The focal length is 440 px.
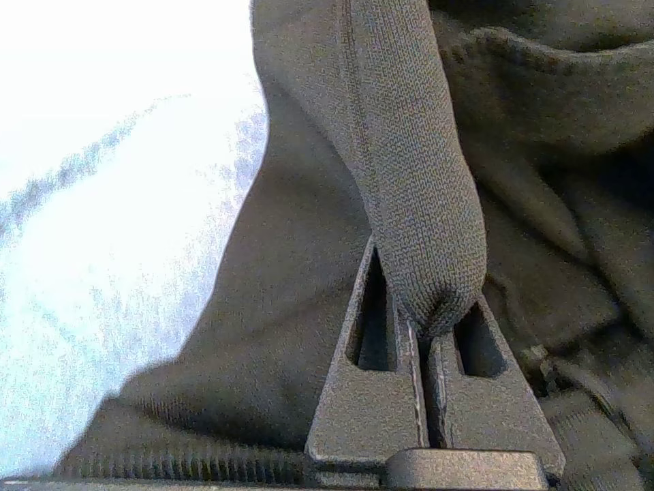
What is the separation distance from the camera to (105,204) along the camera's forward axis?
0.577ft

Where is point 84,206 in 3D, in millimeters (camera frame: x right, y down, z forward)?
(-90, -15, 175)

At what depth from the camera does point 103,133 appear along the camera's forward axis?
190 millimetres

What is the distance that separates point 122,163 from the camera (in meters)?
0.18

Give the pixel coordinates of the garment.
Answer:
(412, 170)

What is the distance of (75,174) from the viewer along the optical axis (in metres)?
0.18

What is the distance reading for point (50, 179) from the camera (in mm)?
179

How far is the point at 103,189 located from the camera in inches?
7.03

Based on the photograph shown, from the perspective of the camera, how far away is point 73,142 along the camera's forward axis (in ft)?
0.62

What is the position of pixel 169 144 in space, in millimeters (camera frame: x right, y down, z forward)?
(-64, -41, 189)

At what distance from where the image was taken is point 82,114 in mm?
196
